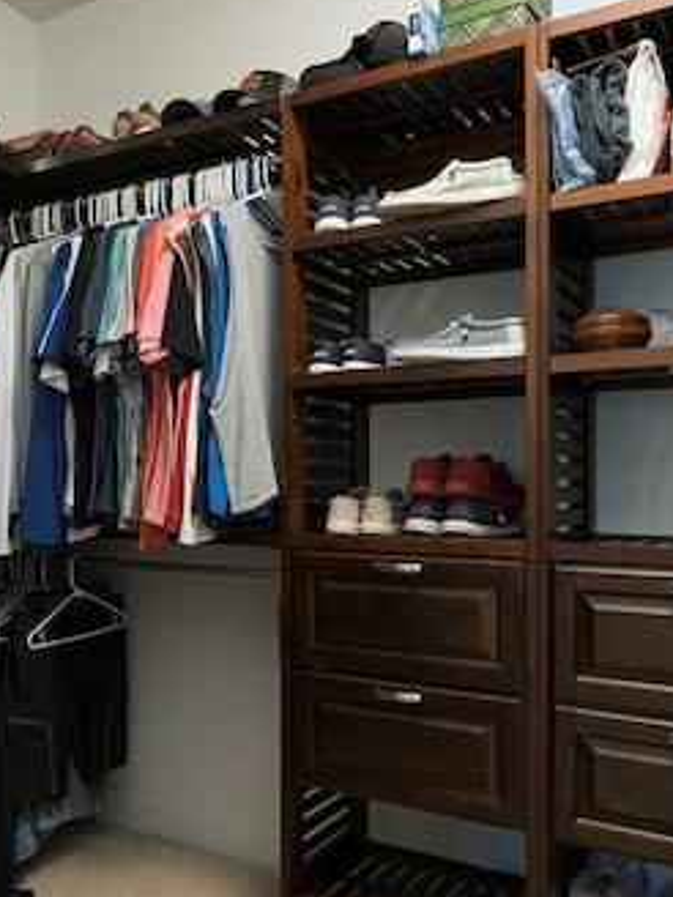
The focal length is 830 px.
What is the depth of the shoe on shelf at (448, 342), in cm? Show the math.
Edge pixels: (388, 346), (525, 339)
Actual span ≈ 28.8 cm
Span in pixels = √((525 - 388)² + (346 - 339)²) = 137 px
Depth = focal length × actual span / span in pixels = 830 × 28.8 / 137 = 174.5 cm
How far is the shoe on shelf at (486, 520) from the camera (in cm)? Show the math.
Edge pixels: (443, 515), (522, 523)
Actual span ≈ 16.7 cm
Span in pixels = √((522 - 443)² + (523 - 515)²) = 79 px
Depth = focal length × actual span / span in pixels = 830 × 16.7 / 79 = 175.5 cm
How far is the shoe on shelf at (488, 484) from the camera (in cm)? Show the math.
Edge pixels: (445, 479), (524, 491)
Actual span ≈ 17.1 cm
Span in pixels = √((524 - 445)² + (491 - 479)²) = 80 px
Depth = focal length × actual span / span in pixels = 830 × 17.1 / 80 = 177.4 cm
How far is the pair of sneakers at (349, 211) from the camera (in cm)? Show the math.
Edge pixels: (314, 215), (380, 207)
Actual span ≈ 15.1 cm
Span in pixels = √((380 - 314)² + (215 - 207)²) = 66 px
Depth = focal length × actual span / span in pixels = 830 × 15.1 / 66 = 189.9 cm
